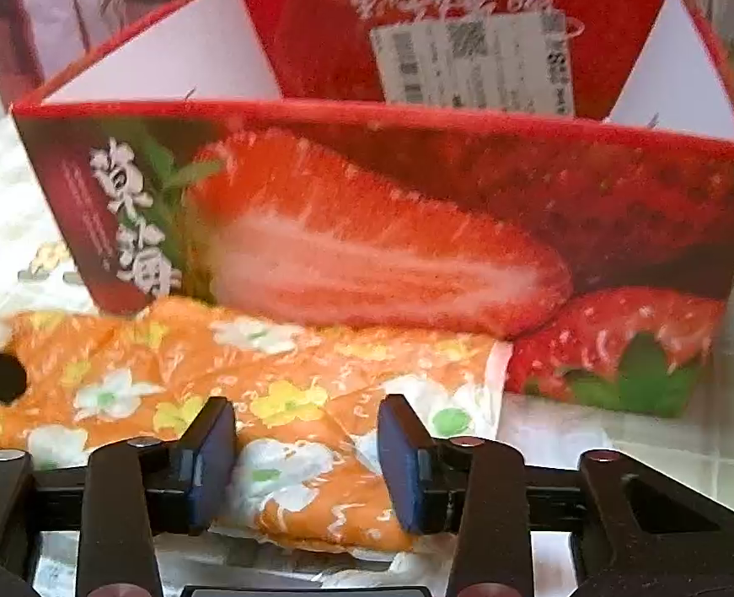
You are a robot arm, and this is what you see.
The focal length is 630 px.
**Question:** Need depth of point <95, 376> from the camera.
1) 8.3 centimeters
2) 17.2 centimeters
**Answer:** 2

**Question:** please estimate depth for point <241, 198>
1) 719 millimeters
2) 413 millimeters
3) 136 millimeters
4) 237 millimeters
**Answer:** 4

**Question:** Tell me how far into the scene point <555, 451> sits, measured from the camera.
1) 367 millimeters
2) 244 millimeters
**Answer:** 2

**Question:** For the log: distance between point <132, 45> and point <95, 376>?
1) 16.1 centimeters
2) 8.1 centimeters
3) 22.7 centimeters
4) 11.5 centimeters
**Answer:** 3

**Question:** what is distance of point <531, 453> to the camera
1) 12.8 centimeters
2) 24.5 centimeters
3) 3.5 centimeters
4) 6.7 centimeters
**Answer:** 2

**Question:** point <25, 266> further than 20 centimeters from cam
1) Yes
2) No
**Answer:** 1

